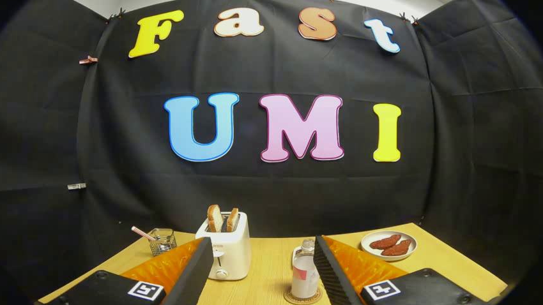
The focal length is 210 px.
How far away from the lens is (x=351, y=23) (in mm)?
876

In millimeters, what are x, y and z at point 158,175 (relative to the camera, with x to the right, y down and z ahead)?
(-461, 105, 766)

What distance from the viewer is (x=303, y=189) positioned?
0.837 m

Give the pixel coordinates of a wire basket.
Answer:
(162, 240)

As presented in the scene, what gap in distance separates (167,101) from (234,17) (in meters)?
0.577

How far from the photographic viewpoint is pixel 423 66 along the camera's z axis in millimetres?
930

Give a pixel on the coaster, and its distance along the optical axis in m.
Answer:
(302,302), 0.360 m

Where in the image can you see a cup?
[297,254]

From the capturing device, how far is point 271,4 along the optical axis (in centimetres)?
82.4

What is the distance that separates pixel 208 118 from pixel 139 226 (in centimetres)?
64.4

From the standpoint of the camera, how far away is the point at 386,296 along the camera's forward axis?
0.055m

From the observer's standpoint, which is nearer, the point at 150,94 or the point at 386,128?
the point at 150,94

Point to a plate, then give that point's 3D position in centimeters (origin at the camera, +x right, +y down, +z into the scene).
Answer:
(389, 245), at (40.1, 35.7, 56.0)

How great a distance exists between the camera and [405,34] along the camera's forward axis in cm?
92.5

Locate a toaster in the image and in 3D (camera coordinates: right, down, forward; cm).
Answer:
[225, 247], at (-10.8, 25.5, 43.7)

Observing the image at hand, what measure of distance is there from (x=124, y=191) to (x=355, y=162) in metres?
1.034

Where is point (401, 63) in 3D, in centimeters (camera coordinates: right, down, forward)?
(73.0, -57.7, 90.7)

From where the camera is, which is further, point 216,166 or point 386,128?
point 386,128

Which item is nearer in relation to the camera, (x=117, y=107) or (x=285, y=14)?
(x=117, y=107)

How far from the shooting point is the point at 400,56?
90.9 centimetres

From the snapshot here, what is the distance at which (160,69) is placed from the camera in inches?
29.93

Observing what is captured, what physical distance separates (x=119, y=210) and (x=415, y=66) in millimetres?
1802
